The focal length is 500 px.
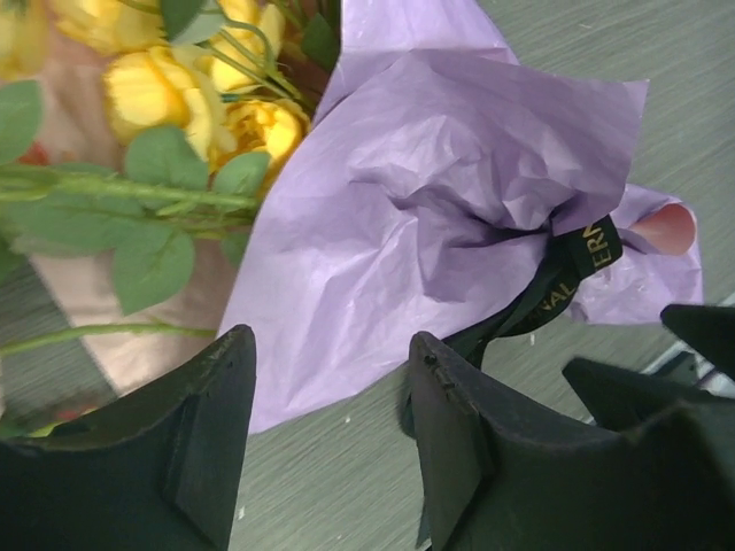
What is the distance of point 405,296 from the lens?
240mm

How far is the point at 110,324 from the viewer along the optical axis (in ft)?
0.714

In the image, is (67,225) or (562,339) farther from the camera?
(562,339)

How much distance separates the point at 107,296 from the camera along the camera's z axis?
0.216 metres

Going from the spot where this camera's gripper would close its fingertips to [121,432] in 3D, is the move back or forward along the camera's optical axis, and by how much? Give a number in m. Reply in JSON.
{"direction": "back", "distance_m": 0.081}

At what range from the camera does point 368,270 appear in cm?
23.5

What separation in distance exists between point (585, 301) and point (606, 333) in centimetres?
12.9

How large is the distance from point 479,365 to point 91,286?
233 millimetres

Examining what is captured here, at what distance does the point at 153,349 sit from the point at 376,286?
0.359ft

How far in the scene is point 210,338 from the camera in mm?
240

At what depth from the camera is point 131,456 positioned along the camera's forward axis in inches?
2.30

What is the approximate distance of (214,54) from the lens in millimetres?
192

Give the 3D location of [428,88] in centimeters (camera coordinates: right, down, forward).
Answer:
(2.6, -8.1, 21.6)

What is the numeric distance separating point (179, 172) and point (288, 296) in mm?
69

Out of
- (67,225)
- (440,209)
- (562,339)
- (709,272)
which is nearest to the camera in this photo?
(67,225)

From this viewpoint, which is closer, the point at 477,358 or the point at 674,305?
the point at 674,305

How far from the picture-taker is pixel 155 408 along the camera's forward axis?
8.2 cm

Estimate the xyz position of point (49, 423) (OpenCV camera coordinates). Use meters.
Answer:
(-0.142, 0.066, 0.211)

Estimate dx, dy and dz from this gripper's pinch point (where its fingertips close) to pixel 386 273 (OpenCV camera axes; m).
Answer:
(0.020, -0.020, 0.091)

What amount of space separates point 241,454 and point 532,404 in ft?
0.243

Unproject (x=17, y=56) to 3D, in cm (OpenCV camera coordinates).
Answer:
(-12.1, -7.6, 16.3)

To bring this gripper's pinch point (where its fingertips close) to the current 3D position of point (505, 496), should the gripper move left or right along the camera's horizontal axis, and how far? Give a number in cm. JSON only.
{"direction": "right", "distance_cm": 2.9}

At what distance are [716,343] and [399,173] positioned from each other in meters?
0.185

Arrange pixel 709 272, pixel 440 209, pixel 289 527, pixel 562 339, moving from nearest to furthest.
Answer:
pixel 440 209
pixel 289 527
pixel 562 339
pixel 709 272

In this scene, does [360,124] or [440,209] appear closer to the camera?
[360,124]

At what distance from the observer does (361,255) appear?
0.229m

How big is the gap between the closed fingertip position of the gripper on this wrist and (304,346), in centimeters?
8.6
